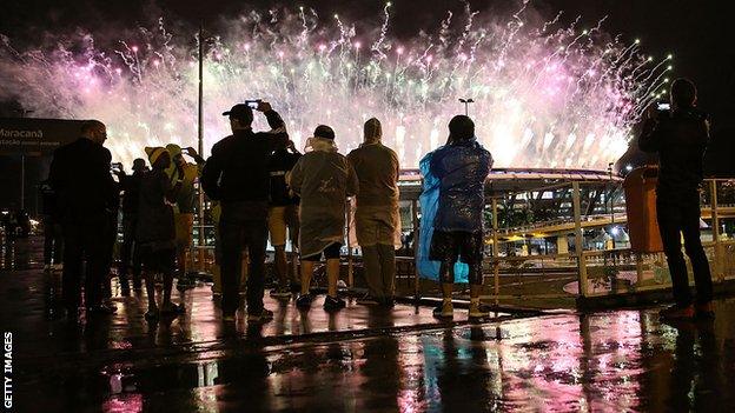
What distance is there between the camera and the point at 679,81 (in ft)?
21.6

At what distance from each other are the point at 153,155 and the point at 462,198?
3.20 m

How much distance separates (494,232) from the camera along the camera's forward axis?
8.56 metres

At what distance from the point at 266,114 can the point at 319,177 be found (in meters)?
0.91

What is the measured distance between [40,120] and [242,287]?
1300 centimetres

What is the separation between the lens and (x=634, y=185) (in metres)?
7.91

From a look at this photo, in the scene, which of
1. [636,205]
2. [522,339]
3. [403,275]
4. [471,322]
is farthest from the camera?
[403,275]

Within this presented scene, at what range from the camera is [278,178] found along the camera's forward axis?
831 cm

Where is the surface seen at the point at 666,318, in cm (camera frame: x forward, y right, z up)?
(627, 255, -96)

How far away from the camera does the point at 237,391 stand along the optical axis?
3.90 meters

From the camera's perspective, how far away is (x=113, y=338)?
563cm

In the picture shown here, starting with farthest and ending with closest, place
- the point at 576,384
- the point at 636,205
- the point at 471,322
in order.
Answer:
1. the point at 636,205
2. the point at 471,322
3. the point at 576,384

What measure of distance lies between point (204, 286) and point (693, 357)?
7.48 m

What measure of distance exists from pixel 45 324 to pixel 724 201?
9.61m

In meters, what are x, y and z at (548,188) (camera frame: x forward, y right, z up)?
(8.15, 2.01, 0.20)

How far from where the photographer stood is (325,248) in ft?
24.1

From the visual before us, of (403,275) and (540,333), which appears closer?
(540,333)

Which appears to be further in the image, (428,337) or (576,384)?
(428,337)

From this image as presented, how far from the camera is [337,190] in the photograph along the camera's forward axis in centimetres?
729

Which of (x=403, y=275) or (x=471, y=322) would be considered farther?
(x=403, y=275)

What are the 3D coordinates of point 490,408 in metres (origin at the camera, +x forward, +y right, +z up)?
(3.42, 0.57, -0.94)

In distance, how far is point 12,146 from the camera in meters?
19.8

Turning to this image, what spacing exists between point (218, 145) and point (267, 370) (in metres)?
2.57
